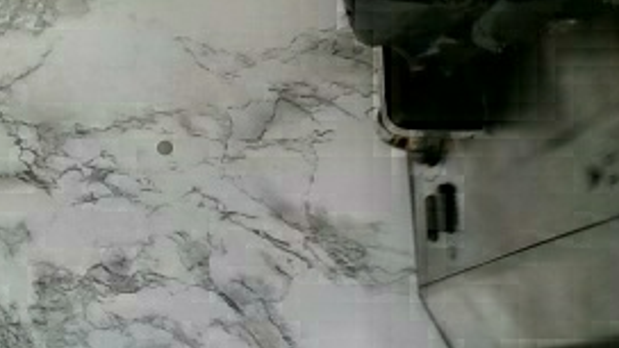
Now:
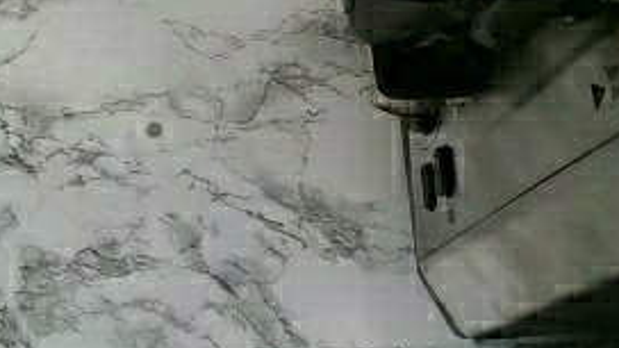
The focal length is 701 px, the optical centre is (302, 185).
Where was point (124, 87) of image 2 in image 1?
[136, 104]
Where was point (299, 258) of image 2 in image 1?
[304, 277]
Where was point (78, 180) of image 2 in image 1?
[90, 197]
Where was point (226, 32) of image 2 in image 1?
[237, 50]
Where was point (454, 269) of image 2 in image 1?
[454, 304]
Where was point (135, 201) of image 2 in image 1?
[145, 218]
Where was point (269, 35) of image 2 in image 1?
[279, 53]
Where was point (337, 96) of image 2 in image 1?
[345, 116]
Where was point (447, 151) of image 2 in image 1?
[449, 189]
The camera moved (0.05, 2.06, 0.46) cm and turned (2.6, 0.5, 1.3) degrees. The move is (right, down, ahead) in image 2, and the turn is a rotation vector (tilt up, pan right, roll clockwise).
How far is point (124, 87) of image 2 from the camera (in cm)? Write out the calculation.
Same point in image 1: (136, 104)
Lens distortion: small
Corrected for the turn = (136, 104) rotated by (-2.6, -0.5, -1.3) degrees = (129, 140)
Parallax in y = 140 - 87 = 53 px
Pixels from centre = 140 - 185 = -45 px
Depth = (focal length × move down - pixels from centre × move ahead) / parallax = (701 × 2.06 - (-45) × 0.46) / 53 = (1444.06 - (-20.7)) / 53 = 1464.76 / 53 = 27.6 cm
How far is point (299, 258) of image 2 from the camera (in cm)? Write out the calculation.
Same point in image 1: (304, 277)
Lens distortion: small
Corrected for the turn = (304, 277) rotated by (-2.6, -0.5, -1.3) degrees = (300, 310)
Parallax in y = 310 - 258 = 52 px
Pixels from centre = 310 - 185 = 125 px
Depth = (focal length × move down - pixels from centre × move ahead) / parallax = (701 × 2.06 - 125 × 0.46) / 52 = (1444.06 - 57.5) / 52 = 1386.56 / 52 = 26.7 cm
